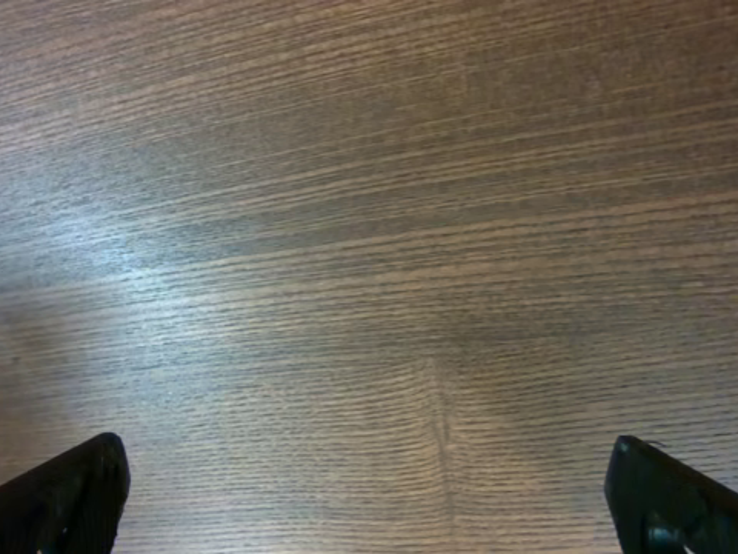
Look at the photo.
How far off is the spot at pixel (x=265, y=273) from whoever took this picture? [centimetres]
Maybe 18.3 centimetres.
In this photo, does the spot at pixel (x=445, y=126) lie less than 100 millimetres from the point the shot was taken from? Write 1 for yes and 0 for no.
0
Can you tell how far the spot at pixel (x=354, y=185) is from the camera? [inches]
The camera is 6.9 inches from the spot at pixel (x=354, y=185).
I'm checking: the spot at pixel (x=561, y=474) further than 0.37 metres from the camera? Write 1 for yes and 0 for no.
0
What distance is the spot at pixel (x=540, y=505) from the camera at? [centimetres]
Close to 16.9 centimetres.
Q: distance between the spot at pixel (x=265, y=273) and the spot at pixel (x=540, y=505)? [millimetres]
Close to 125 millimetres.
